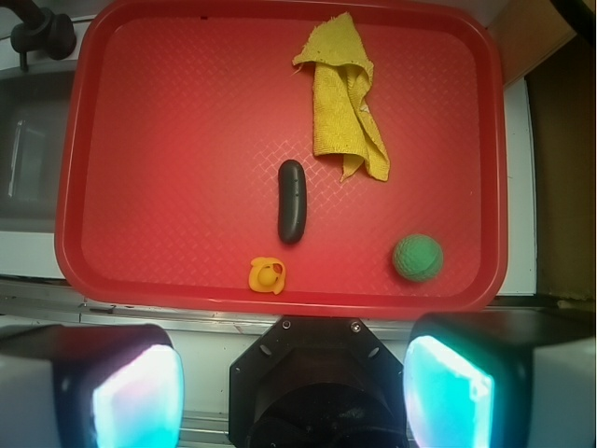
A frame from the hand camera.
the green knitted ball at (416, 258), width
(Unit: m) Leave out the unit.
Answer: 0.040
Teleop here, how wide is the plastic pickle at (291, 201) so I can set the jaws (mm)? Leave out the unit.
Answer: 24
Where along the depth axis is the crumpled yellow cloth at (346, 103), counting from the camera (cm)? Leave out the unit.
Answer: 27.0
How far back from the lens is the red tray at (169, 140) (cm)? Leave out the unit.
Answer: 29.1
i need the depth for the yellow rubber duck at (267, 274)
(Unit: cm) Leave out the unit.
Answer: 26.4
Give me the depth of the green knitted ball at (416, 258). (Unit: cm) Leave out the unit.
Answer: 24.7
